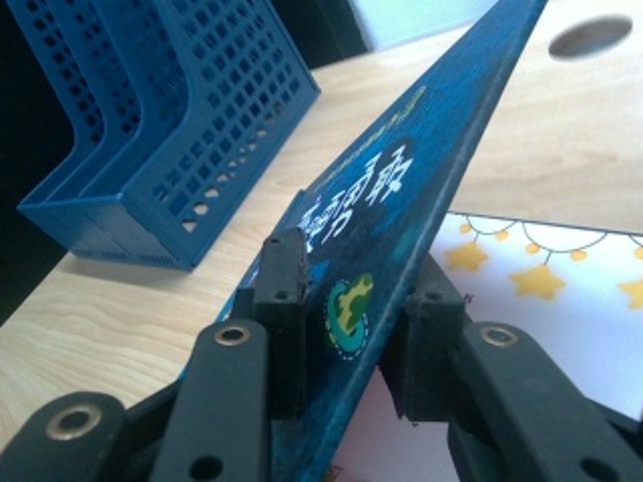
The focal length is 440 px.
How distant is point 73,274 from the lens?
0.50 metres

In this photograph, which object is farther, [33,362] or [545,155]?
[33,362]

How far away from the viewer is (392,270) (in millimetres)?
85

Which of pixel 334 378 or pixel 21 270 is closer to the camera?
pixel 334 378

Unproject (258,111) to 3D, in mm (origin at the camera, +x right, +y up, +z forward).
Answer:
(-63, 128, 430)

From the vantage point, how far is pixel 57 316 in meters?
0.45

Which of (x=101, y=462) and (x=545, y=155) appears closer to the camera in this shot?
(x=101, y=462)

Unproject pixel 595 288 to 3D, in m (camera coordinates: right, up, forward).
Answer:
(0.118, -0.020, 0.193)

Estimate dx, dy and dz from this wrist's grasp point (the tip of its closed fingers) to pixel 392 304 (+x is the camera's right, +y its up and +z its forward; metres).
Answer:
(0.009, -0.005, -0.034)

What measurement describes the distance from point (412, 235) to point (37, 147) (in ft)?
4.22

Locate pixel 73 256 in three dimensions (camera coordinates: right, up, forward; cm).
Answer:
(-31.8, -1.9, 54.3)

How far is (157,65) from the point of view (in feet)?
1.41

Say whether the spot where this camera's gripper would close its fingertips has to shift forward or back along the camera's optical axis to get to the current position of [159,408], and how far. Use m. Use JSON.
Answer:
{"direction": "back", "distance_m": 0.047}

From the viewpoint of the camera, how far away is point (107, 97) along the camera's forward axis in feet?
1.55

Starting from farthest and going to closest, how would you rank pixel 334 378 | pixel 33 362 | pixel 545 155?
pixel 33 362 > pixel 545 155 > pixel 334 378

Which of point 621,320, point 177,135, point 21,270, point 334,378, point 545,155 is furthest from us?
point 21,270

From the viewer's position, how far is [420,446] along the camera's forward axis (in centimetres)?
18.2

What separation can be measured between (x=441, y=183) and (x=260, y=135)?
36.5 cm

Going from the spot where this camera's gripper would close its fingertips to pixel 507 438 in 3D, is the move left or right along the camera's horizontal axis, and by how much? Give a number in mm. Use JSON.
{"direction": "right", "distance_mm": 20}

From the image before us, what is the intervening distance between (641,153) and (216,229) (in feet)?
1.00

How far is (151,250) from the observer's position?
0.38m

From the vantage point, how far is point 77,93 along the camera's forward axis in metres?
0.53

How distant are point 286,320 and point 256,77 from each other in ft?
1.31

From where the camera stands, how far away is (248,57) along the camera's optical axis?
418 millimetres

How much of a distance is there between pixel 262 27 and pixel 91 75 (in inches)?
7.70

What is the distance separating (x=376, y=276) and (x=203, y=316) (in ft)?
0.83

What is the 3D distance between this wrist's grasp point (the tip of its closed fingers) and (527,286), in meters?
0.14
